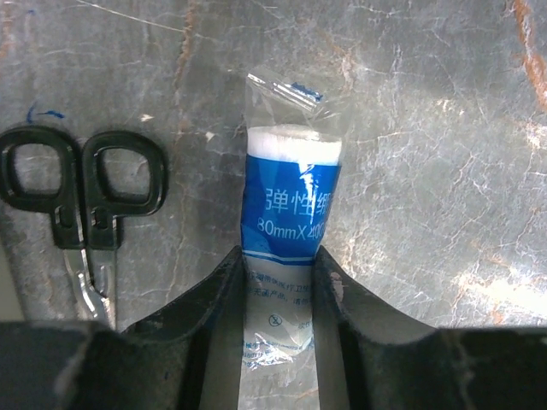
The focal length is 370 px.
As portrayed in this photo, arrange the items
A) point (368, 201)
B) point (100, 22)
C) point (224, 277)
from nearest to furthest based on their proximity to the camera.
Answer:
point (224, 277)
point (100, 22)
point (368, 201)

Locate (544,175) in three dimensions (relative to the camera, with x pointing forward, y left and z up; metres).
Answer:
(0.153, -0.115, 0.013)

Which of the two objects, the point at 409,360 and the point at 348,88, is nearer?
the point at 409,360

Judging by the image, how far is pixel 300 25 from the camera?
5.17 inches

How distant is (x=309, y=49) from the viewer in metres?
0.134

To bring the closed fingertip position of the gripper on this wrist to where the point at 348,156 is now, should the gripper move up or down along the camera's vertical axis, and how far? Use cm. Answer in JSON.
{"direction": "up", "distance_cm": 3.8}

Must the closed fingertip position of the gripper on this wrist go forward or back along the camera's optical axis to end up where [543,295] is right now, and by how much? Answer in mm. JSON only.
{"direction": "forward", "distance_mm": 22}

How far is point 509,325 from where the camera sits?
17.5cm

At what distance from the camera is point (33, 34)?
0.129 meters

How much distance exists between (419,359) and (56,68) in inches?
5.79

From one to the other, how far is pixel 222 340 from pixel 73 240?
98 mm

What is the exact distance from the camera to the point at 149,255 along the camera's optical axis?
0.512 feet

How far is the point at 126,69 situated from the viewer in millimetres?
133

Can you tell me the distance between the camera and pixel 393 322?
2.83 inches

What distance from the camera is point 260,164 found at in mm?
119

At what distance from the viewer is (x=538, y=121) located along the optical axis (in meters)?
0.145

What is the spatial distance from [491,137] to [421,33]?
0.051 m

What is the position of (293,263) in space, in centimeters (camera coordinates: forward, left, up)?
(12.7, -0.7, -2.0)

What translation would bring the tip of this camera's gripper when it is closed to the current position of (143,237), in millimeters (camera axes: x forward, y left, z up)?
(4, 56, 6)

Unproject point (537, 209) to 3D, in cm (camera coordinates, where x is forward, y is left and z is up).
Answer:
(15.7, -11.6, -0.2)

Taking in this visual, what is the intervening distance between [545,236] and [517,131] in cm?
5.2

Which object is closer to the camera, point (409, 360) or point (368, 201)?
point (409, 360)

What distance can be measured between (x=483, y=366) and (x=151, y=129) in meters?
0.134

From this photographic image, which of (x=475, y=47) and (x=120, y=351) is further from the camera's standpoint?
(x=475, y=47)

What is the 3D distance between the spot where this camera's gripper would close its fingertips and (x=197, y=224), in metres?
0.035

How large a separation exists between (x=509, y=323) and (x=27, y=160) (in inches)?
8.81

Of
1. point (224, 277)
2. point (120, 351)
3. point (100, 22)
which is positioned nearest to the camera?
point (120, 351)
